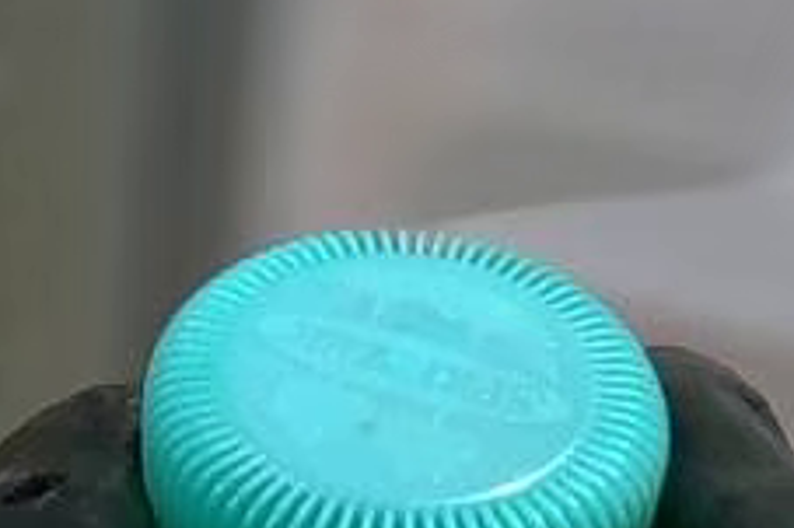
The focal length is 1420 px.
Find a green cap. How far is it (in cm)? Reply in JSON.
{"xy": [400, 431], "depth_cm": 8.0}
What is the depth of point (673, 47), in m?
0.290
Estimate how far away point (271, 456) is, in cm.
7.8
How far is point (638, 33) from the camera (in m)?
0.290
